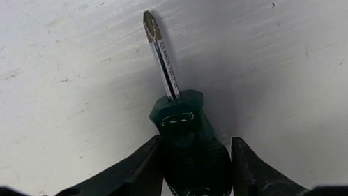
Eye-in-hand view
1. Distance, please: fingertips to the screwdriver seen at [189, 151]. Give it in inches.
approximately 1.0 inches
